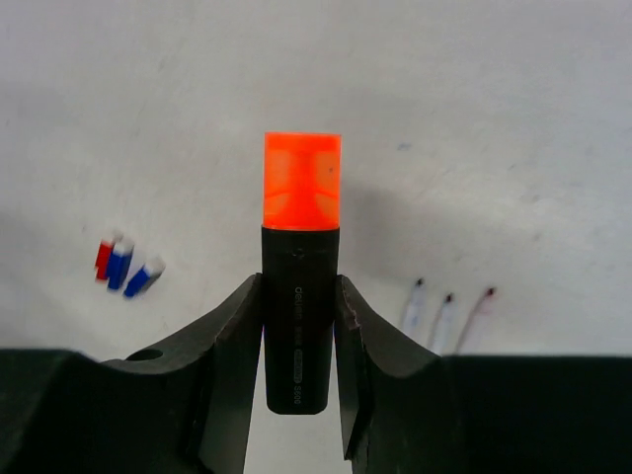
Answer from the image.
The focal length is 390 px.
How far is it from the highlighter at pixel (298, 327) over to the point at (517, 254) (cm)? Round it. 16
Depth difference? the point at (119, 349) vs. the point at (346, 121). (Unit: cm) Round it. 7
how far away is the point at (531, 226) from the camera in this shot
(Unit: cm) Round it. 23
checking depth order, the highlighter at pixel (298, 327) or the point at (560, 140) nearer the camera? highlighter at pixel (298, 327)
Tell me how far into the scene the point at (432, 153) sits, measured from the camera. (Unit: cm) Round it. 24
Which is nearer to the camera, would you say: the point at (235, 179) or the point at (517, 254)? point at (517, 254)
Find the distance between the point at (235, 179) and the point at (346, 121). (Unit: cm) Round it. 9
